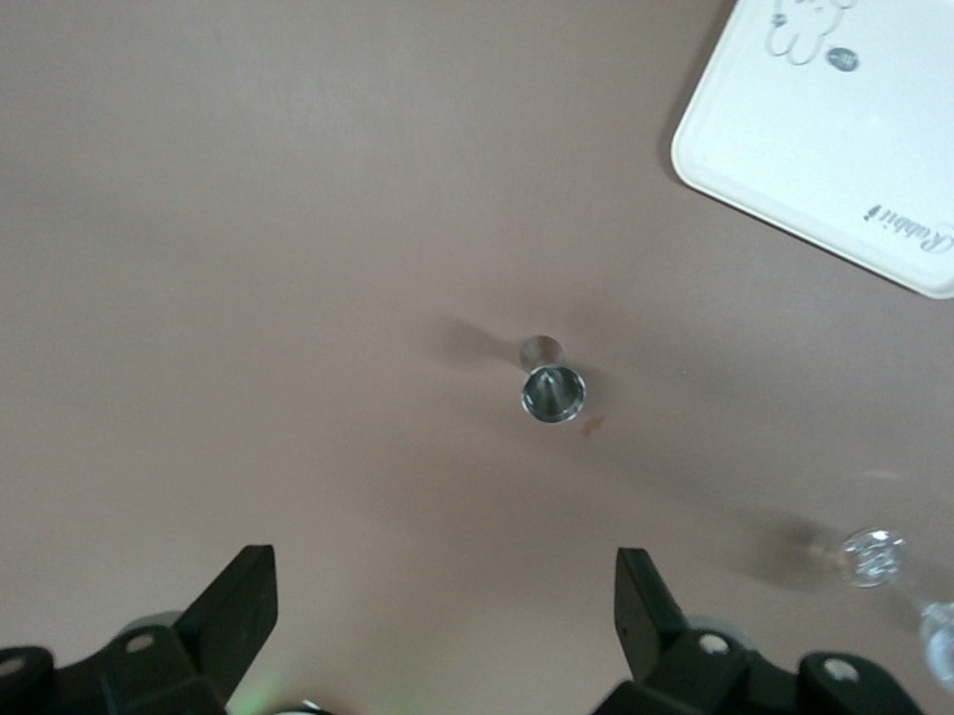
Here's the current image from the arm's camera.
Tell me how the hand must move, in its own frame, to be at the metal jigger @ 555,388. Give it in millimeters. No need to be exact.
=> right: 65, up: 20, forward: 273
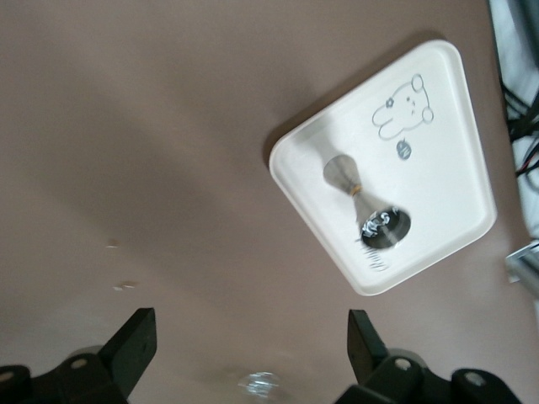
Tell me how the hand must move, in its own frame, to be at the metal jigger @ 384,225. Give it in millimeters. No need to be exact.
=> right: 107, up: 35, forward: 120
